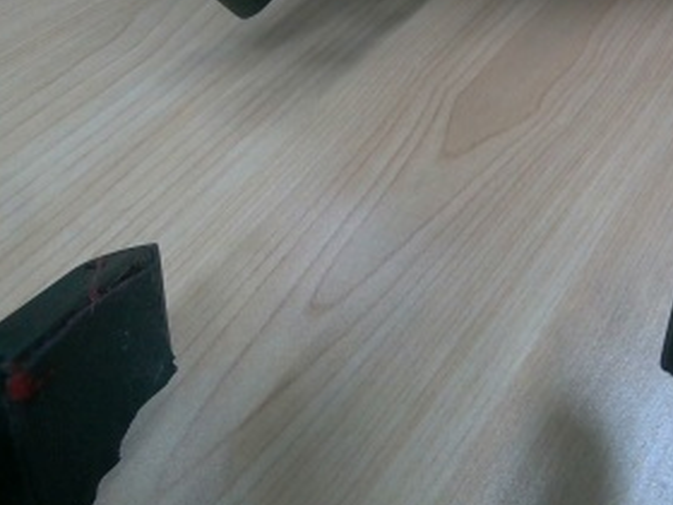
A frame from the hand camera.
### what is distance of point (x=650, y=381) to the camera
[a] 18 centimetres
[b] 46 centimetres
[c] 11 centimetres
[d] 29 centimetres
c

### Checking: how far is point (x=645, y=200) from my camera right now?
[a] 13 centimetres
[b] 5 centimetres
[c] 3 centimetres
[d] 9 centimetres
a

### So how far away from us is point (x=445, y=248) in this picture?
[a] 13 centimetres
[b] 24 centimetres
a

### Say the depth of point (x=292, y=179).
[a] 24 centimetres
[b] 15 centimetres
b

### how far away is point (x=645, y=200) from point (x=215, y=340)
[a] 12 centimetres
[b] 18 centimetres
a

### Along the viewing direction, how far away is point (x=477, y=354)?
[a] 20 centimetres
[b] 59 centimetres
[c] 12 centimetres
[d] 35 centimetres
c

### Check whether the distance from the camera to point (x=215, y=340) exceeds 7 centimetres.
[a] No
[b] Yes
b

